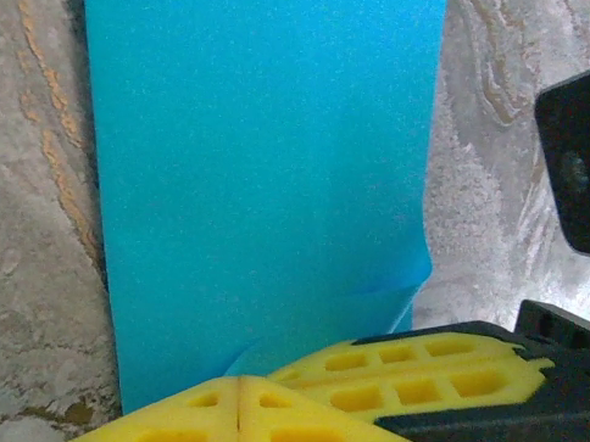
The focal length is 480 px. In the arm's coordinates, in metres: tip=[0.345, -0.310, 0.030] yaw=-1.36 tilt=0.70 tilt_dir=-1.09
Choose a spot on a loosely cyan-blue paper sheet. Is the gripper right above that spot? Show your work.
Loosely cyan-blue paper sheet: at (265, 63)
Going straight down, the gripper lands at: (201, 379)
Offset right in the picture ~ 0.015 m
Offset up in the picture ~ 0.063 m
Picture right, in the arm's axes = (cos(yaw), sin(yaw)) = (cos(-1.36), sin(-1.36)) = (0.209, -0.978)
Picture up, in the arm's axes = (-sin(yaw), cos(yaw)) = (0.978, 0.209)
Move = offset right * picture right + offset up * picture up = 0.015 * (0.209, -0.978) + 0.063 * (0.978, 0.209) = (0.065, -0.002) m
New position = tip + move = (0.345, -0.310) + (0.065, -0.002) = (0.410, -0.312) m
Distance to move = sqrt(0.065**2 + (-0.002)**2) = 0.065 m
Lined up (within 0.02 m)? 0.065 >= 0.02, so no
